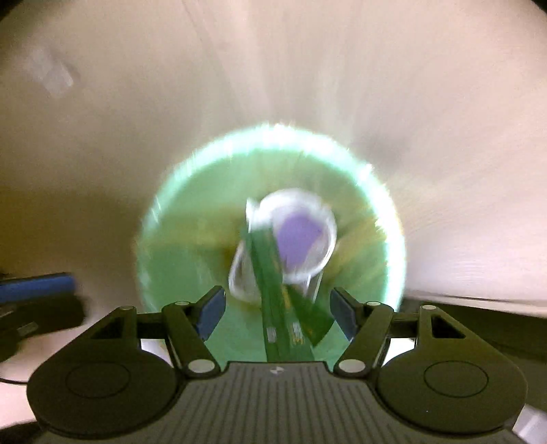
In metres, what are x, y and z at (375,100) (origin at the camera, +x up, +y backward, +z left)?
(0.112, -0.186, -0.083)

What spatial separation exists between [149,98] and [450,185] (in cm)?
28.5

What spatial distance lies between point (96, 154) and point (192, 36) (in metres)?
0.139

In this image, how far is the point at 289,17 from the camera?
16.0 centimetres

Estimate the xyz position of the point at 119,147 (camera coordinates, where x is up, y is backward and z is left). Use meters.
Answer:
(0.082, -0.204, 0.154)

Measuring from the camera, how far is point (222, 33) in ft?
0.580

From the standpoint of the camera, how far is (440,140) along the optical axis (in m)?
0.171

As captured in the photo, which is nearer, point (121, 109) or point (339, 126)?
point (121, 109)

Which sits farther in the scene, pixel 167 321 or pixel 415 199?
pixel 415 199

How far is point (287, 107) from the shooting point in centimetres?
24.6

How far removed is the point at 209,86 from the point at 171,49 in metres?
0.066

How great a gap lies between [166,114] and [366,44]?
192 mm

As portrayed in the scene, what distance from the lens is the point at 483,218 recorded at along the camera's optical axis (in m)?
0.186

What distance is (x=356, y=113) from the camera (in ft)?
0.690

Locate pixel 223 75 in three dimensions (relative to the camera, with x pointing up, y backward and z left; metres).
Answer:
(0.161, -0.223, 0.056)

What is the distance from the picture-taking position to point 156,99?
19.4cm

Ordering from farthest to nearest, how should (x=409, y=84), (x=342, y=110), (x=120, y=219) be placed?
1. (x=120, y=219)
2. (x=342, y=110)
3. (x=409, y=84)

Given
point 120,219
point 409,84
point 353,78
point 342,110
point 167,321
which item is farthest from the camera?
point 120,219

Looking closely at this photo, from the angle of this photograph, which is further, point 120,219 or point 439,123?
point 120,219

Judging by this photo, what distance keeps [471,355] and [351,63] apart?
0.211 meters

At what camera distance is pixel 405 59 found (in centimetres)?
14.0

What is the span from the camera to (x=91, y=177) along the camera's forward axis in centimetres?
20.1

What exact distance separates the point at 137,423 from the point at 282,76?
267 mm
